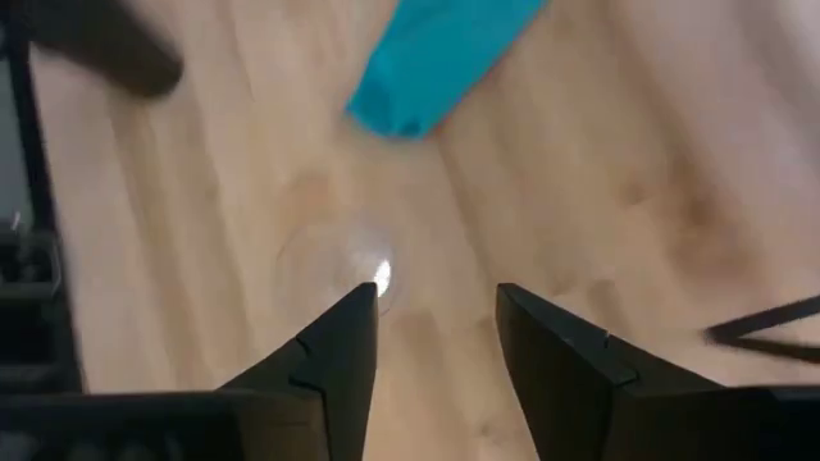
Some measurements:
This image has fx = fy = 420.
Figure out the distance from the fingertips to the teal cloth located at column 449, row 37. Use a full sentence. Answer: Distance from the claw tips to the teal cloth is estimated at 26.0 centimetres.
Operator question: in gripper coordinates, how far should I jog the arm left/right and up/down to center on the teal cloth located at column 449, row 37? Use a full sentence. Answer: To center the teal cloth located at column 449, row 37 on the tool axis, the gripper moves 2.0 centimetres right and 8.1 centimetres up.
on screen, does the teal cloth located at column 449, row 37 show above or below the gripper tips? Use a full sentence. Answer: In the frame, the teal cloth located at column 449, row 37 is above the gripper tips.
